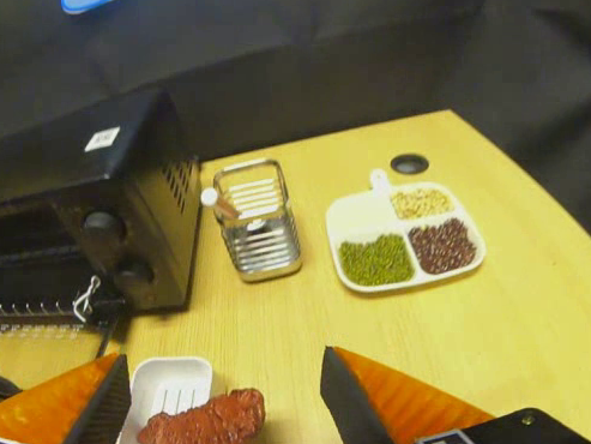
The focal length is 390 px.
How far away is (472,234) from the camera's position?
37.3 cm

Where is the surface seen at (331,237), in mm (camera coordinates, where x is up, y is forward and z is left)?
(-19, 419, -40)

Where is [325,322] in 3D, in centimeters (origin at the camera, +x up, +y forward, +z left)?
(-10.6, 34.8, -3.1)

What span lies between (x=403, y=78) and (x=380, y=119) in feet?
0.280

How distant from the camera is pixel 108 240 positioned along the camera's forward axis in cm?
30.1

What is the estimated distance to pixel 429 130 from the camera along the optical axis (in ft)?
1.865

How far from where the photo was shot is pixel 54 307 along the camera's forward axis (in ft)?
1.158

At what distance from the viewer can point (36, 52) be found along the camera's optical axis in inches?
16.99

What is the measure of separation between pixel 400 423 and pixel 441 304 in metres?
0.262

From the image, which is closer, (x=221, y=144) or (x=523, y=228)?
(x=523, y=228)

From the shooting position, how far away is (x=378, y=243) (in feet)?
1.314

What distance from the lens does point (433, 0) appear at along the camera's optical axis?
0.470 m

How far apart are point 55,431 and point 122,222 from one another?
0.250 meters

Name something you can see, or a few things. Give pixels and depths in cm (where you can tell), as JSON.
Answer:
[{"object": "wooden table", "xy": [526, 333], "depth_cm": 28.5}, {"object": "electric oven", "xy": [58, 220]}, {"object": "white tray", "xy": [169, 389], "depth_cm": 30.6}]

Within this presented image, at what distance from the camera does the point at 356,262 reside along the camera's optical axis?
386mm

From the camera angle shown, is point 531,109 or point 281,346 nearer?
point 281,346

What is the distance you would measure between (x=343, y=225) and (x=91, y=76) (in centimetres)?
44.1

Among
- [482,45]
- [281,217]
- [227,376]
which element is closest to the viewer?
[227,376]
